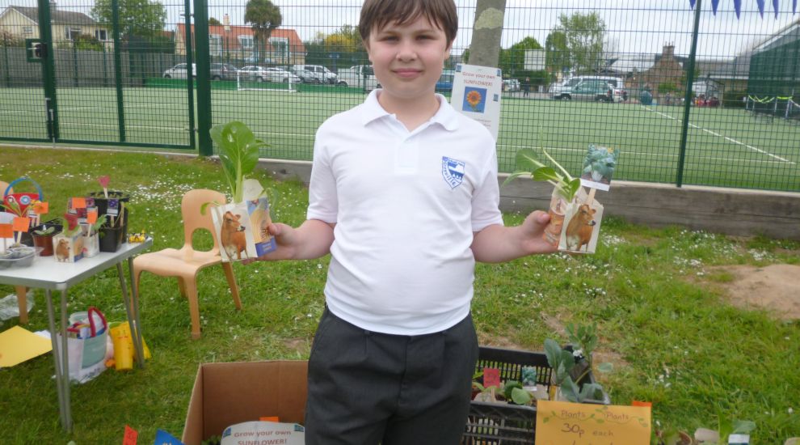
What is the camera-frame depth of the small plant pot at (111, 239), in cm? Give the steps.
Opposite edges: (110, 227), (110, 252)
Actual size across the line of sight ≈ 12.5 cm
Size in pixels = 252 - 227 = 25 px
Focal length ≈ 620 px
Depth = focal length × actual size / size in pixels = 620 × 12.5 / 25 = 310.0 cm
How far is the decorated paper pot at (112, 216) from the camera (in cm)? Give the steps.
Opposite edges: (101, 190), (101, 250)
Actual size across the line of sight ≈ 30.1 cm
Size in pixels = 250 - 190 = 60 px
Depth = focal length × actual size / size in pixels = 620 × 30.1 / 60 = 311.0 cm
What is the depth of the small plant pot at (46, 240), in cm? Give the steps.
Opposite edges: (48, 221), (48, 256)
Actual size across the line of sight ≈ 16.3 cm
Size in pixels = 256 - 221 = 35 px
Depth = focal length × actual size / size in pixels = 620 × 16.3 / 35 = 288.7 cm
